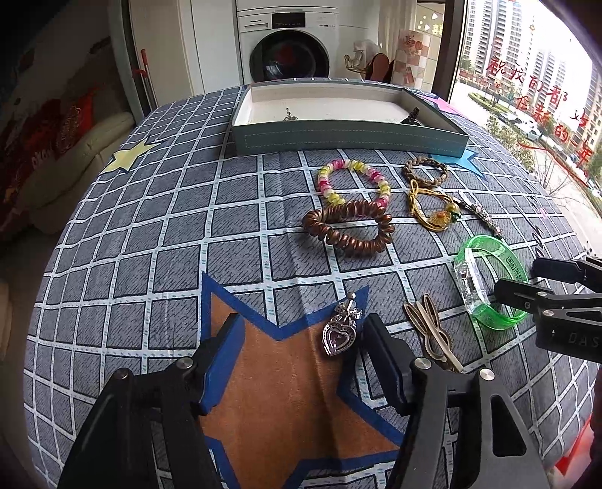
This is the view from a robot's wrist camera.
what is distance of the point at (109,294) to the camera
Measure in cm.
13.5

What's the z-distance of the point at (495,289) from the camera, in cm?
12.8

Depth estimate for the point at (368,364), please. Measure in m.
0.113

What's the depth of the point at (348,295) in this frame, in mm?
130

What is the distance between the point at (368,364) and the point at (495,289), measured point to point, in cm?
11.4

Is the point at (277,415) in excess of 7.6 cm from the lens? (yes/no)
Yes

